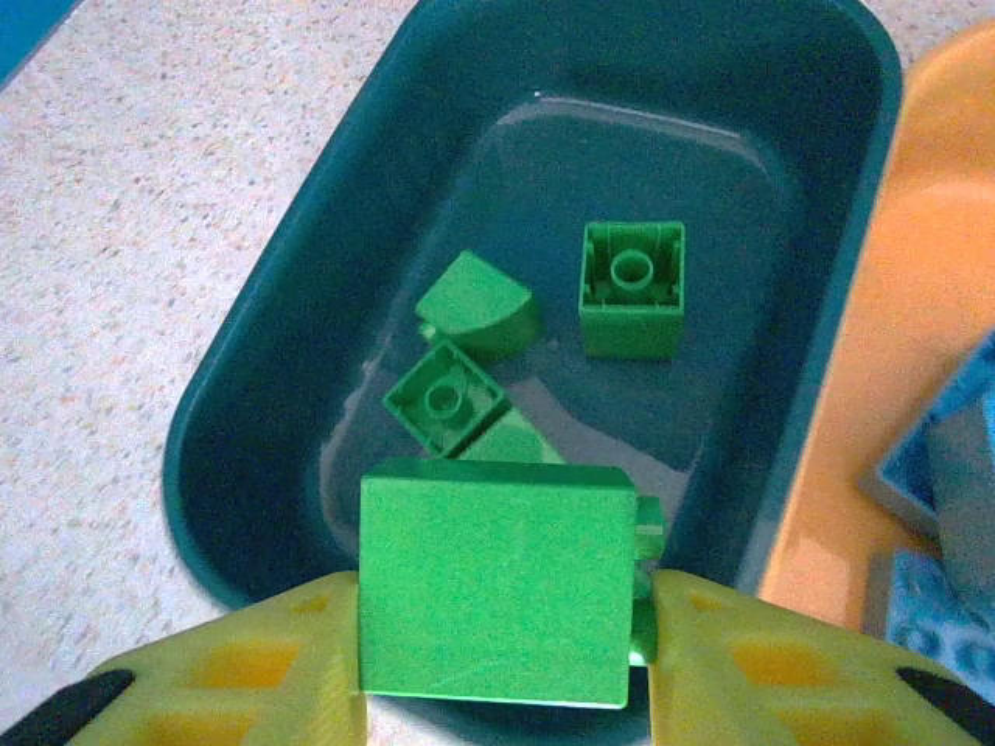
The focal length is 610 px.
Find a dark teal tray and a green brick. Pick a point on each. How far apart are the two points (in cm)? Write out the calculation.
Dark teal tray: pixel (509, 123), depth: about 26.8 cm
Green brick: pixel (495, 566), depth: about 8.0 cm
Difference across the image: about 13.8 cm
Depth difference = 26.8 - 8.0 = 18.8 cm
Straight-line distance = sqrt(difference across the image^2 + depth difference^2) = sqrt(13.8^2 + 18.8^2) = 23.3 cm
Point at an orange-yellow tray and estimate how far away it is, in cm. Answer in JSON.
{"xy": [921, 306], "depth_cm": 21.5}
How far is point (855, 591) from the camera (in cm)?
19.0
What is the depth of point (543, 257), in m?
0.246
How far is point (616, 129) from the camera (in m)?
0.258
